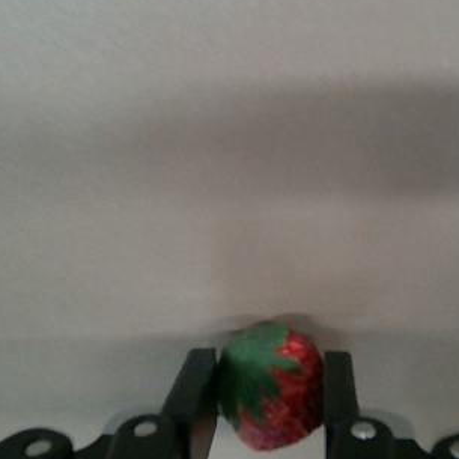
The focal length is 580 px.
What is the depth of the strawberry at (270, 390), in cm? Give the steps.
Actual size ~ 3.1 cm
Endpoints: (270, 322), (270, 449)
Apparent size = 449 - 322 = 127 px
Distance = focal length * actual size / apparent size = 580 * 3.1 / 127 = 14.2 cm
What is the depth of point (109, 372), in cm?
17.1
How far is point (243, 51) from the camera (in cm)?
14.7
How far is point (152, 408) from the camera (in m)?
0.175
